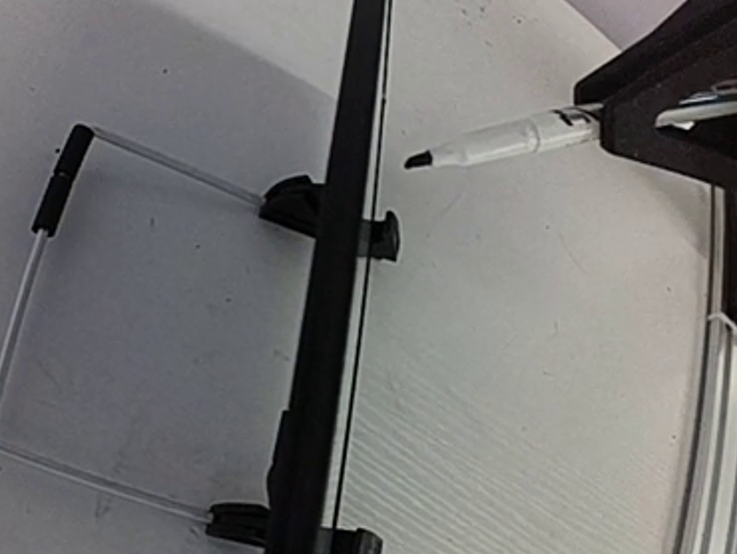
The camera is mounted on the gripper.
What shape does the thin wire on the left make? It makes a roughly rectangular loop, partly cut off by the edge of the photo.
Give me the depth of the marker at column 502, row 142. 6.7 inches.
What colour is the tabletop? The tabletop is a pale grey or off-white.
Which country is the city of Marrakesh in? Marrakesh is in Morocco.
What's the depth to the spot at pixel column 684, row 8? 7.4 inches.
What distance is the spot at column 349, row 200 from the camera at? 3.6 inches.
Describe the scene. A long black bar edge crosses a pale surface, with black clips and a thin wire frame attached on its left side. On the right, a dark gripper holds a white pen-like item with a dark tip pointing towards the bar.
